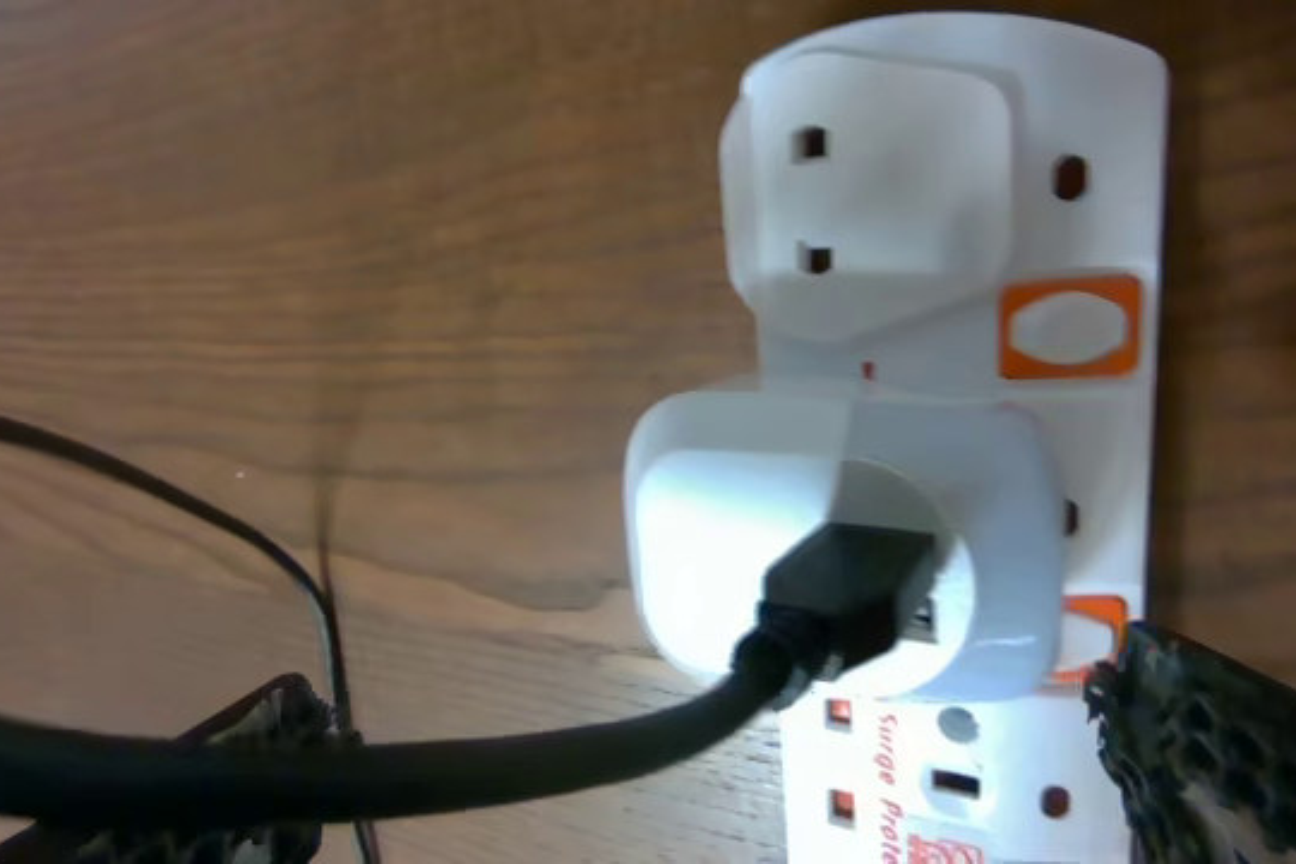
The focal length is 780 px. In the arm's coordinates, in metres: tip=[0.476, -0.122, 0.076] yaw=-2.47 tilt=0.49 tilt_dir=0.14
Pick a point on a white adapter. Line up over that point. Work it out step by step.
White adapter: pixel (853, 517)
Spot straight below the gripper: (767, 619)
Gap right in the picture ≈ 0.013 m
Gap up in the picture ≈ 0.019 m
Picture right, in the arm's axes = (cos(yaw), sin(yaw)) = (cos(-2.47), sin(-2.47)) = (-0.783, -0.622)
Picture up, in the arm's axes = (-sin(yaw), cos(yaw)) = (0.622, -0.783)
Move = gap right × picture right + gap up × picture up = 0.013 × (-0.783, -0.622) + 0.019 × (0.622, -0.783) = (0.002, -0.023) m
Target = tip + move = (0.476, -0.122) + (0.002, -0.023) = (0.478, -0.145) m
Length of the move = √(0.002² + (-0.023)²) = 0.023 m
Lined up to begin with (within 0.02 m)? 0.023 ≥ 0.02, so no
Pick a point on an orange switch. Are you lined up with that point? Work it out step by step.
Orange switch: pixel (1071, 327)
Spot straight below the gripper: (767, 619)
Gap right in the picture ≈ 0.039 m
Gap up in the picture ≈ 0.044 m
Picture right, in the arm's axes = (cos(yaw), sin(yaw)) = (cos(-2.47), sin(-2.47)) = (-0.783, -0.622)
Picture up, in the arm's axes = (-sin(yaw), cos(yaw)) = (0.622, -0.783)
Move = gap right × picture right + gap up × picture up = 0.039 × (-0.783, -0.622) + 0.044 × (0.622, -0.783) = (-0.003, -0.059) m
Target = tip + move = (0.476, -0.122) + (-0.003, -0.059) = (0.473, -0.181) m
Length of the move = √((-0.003)² + (-0.059)²) = 0.059 m
Lined up (within 0.02 m)? 0.059 ≥ 0.02, so no
